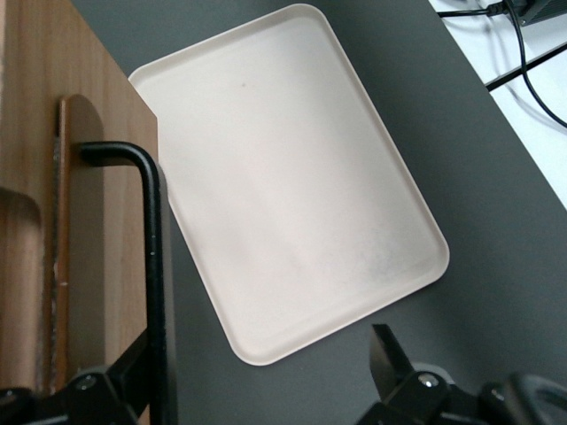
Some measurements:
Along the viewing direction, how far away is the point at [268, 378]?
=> 37.9 centimetres
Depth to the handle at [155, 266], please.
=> 13.1 centimetres
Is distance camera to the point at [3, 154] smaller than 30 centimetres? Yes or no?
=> Yes
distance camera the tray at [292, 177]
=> 41.1 centimetres
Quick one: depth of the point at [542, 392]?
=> 9.2 centimetres
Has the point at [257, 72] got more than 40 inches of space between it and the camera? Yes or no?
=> No
